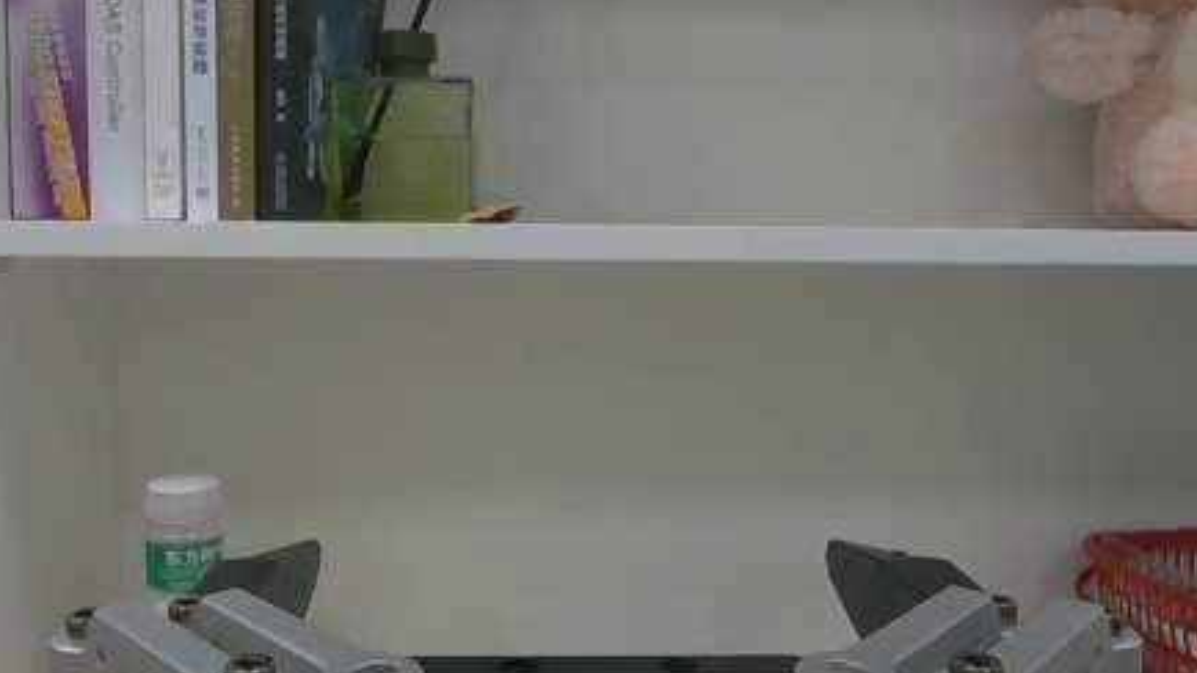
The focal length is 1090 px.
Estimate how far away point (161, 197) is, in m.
0.593
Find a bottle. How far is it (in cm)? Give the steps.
Position in the image: (180, 506)
Endpoints: (147, 535), (222, 535)
Apparent span = 222 − 147 = 75 px
Physical span ≈ 3.9 cm
Depth = focal length × physical span / apparent span = 1090 × 3.9 / 75 = 56.7 cm
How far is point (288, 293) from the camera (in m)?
0.787
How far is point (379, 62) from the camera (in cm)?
66.0
